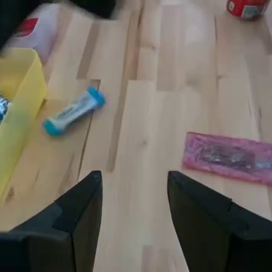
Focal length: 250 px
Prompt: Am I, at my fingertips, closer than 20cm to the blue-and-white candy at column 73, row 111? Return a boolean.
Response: false

